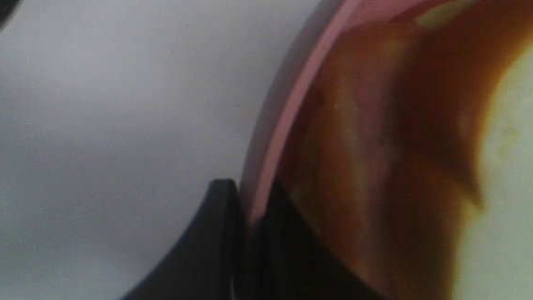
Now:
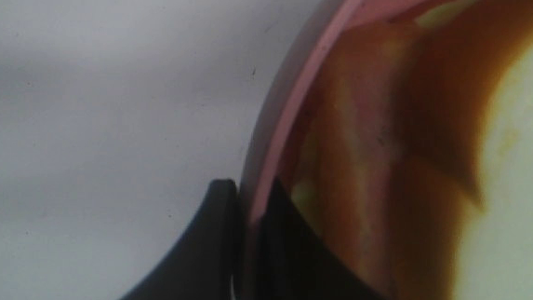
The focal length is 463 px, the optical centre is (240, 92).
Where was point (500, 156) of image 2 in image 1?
moved
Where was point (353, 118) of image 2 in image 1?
moved
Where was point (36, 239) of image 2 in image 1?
out of view
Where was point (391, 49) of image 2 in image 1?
moved
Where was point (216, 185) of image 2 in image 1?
on the gripper
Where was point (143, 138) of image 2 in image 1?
[39, 292]
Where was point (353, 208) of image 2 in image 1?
moved
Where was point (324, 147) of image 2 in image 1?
moved
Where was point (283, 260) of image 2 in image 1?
on the gripper
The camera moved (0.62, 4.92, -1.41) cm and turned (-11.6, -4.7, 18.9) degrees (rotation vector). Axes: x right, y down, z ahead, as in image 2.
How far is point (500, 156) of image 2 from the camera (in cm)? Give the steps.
In image 1: it moved, so can't triangulate
Depth by eye ≈ 10.7 cm
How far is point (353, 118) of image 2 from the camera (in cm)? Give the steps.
In image 1: it moved, so can't triangulate
Depth by eye ≈ 12.0 cm
